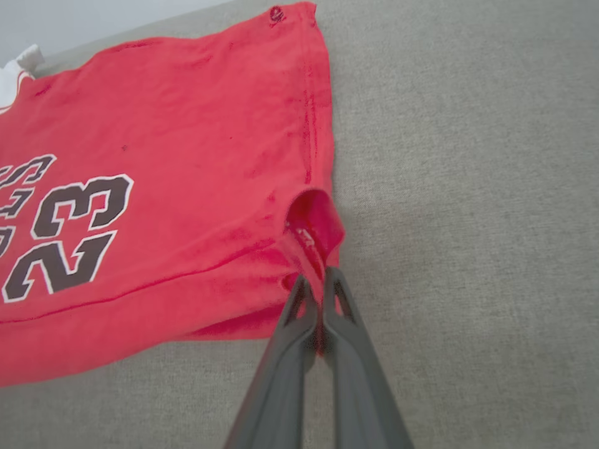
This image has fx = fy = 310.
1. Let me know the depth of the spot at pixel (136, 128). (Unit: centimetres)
23.5
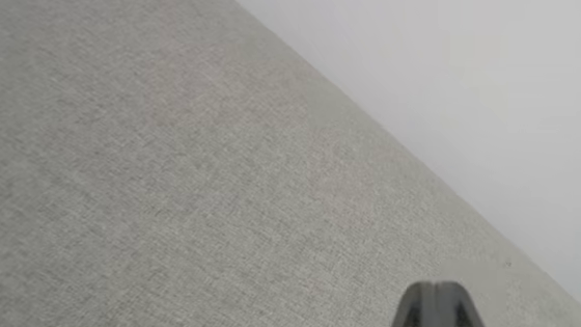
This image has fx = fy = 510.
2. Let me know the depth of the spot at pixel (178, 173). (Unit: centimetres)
27.9
